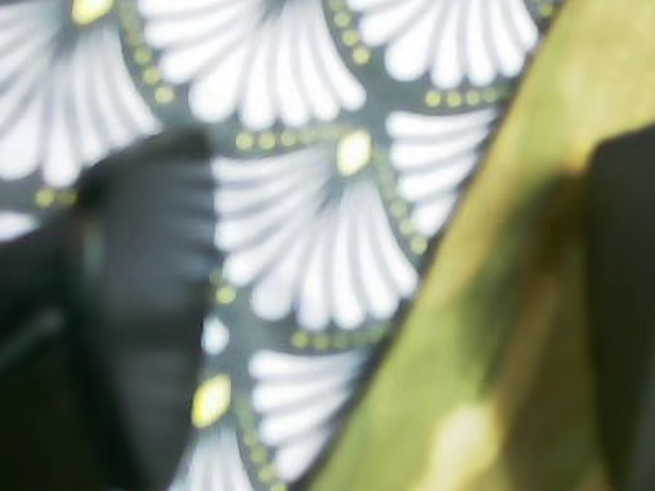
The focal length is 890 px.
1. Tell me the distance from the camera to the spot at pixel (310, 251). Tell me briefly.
Estimated at 13.1 cm.
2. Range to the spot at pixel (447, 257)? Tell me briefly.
It's about 13.1 cm away.
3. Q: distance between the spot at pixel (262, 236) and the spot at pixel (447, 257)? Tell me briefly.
Just about 2.7 cm.
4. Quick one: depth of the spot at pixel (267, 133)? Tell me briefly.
13.2 cm.
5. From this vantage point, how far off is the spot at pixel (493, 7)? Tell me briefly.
Estimated at 13.6 cm.
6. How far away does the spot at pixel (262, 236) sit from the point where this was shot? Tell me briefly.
I'd say 13.0 cm.
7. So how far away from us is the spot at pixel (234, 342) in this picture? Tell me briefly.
Estimated at 12.9 cm.
